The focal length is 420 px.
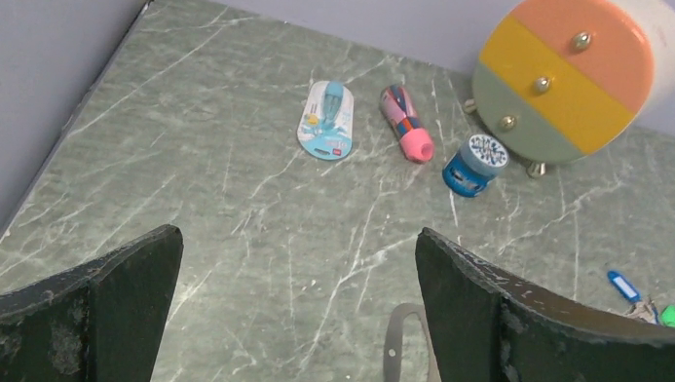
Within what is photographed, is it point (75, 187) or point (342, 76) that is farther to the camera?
point (342, 76)

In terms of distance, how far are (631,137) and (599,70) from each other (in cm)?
40.6

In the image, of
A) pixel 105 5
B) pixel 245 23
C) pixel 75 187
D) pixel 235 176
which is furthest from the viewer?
pixel 245 23

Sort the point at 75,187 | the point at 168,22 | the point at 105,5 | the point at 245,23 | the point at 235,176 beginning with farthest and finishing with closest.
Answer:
the point at 245,23 → the point at 168,22 → the point at 105,5 → the point at 235,176 → the point at 75,187

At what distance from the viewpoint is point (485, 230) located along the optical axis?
1.936 feet

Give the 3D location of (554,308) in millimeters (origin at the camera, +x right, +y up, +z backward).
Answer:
(41, -22, -81)

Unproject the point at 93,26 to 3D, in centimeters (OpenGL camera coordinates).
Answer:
(-33.0, 22.2, -54.3)

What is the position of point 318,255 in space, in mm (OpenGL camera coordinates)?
(-23, -74, -485)

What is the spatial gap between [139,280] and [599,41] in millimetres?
622

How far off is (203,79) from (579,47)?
0.515m

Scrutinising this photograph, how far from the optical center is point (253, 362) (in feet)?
1.294

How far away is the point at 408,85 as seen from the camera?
0.746 meters

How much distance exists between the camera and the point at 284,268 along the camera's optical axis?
462mm

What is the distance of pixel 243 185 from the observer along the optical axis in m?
0.510

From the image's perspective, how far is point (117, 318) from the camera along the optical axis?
9.9 centimetres

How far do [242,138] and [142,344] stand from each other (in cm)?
46.0

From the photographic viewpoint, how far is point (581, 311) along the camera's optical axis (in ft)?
0.261

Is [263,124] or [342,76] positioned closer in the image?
[263,124]

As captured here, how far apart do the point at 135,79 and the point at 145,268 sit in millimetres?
526

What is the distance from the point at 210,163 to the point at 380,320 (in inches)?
10.75

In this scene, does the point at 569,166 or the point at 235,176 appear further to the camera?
the point at 569,166

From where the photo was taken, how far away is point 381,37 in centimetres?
77.4

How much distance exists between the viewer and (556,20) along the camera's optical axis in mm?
576
